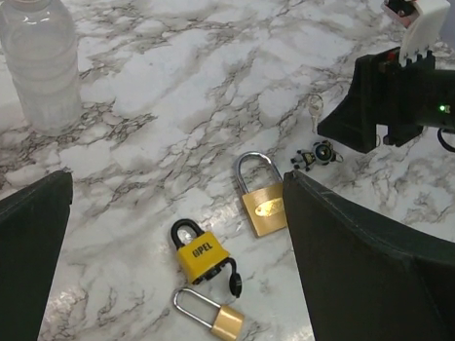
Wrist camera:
The bottle near 38,49 is not as close as the small padlock near 227,324 to which side edge of the photo, right or left?
[a] left
[b] right
Answer: [b] right
With y measured upward from the image's bottom edge, which of the small padlock near 227,324 or the bottle near 38,49 comes first when sorting by y descending?
[a] the small padlock
[b] the bottle
Answer: [b] the bottle
If the bottle near 38,49 and the yellow padlock near 202,251 swapped places, would the bottle near 38,49 end up farther left in the picture?
[a] no
[b] yes
Answer: [a] no
Suppose the image is a map with north at the bottom. Is the small padlock near 227,324 north of the yellow padlock near 202,251?
[a] yes
[b] no
Answer: [a] yes
